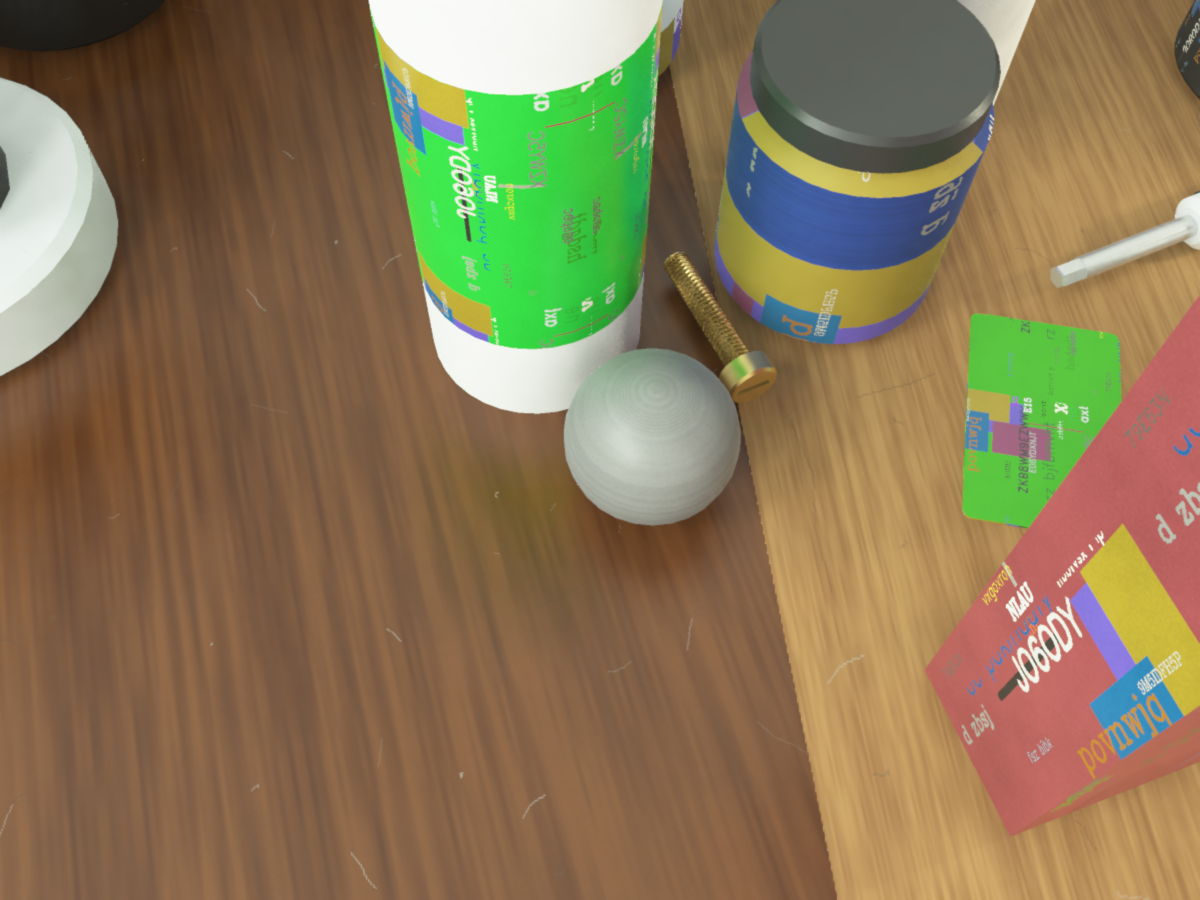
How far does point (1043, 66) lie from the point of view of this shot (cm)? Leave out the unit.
51
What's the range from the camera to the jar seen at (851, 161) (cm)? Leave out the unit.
36
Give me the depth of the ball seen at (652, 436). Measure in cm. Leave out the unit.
36
